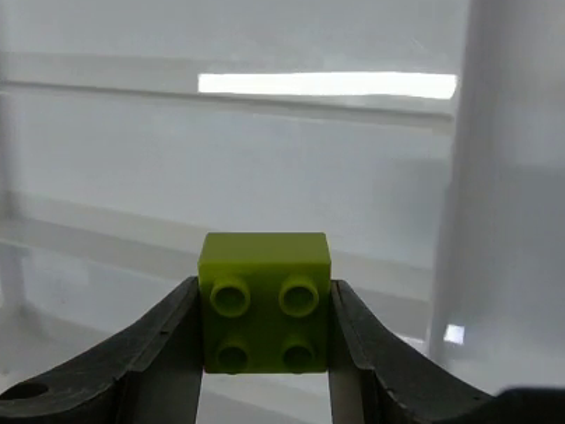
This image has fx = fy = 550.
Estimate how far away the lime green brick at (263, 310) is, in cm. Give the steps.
Physical size ≈ 3.4 cm
Edge pixels: (263, 371), (265, 234)
Apparent size = √((265 − 263)² + (371 − 234)²) = 137 px
Depth = focal length × physical size / apparent size = 550 × 3.4 / 137 = 13.6 cm
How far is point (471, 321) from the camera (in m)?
0.233
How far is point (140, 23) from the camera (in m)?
0.260
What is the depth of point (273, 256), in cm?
13.3
